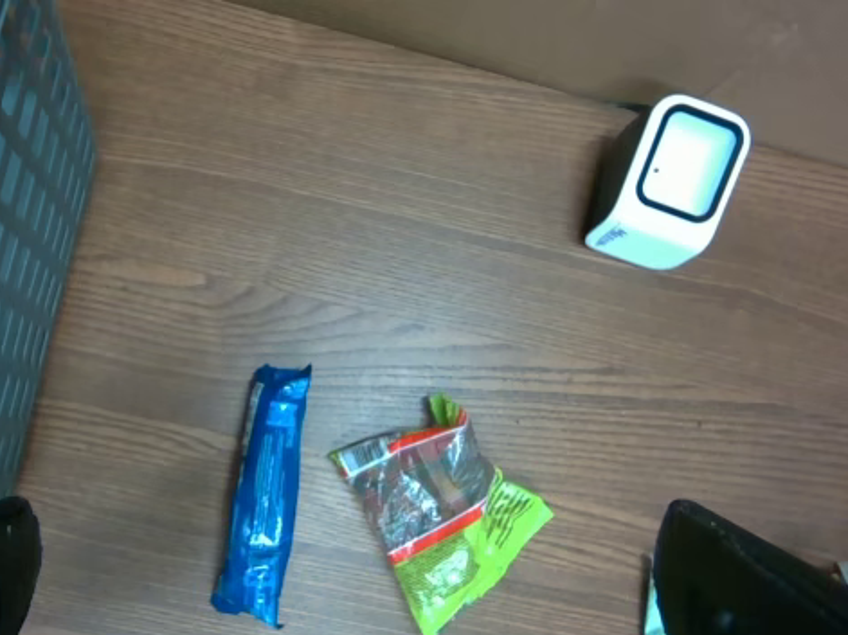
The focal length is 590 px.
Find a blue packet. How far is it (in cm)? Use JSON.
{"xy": [251, 583], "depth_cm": 41.3}
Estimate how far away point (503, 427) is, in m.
0.50
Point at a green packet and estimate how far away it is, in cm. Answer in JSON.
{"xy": [454, 518], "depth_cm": 43.7}
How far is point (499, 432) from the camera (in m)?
0.50
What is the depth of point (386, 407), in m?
0.49
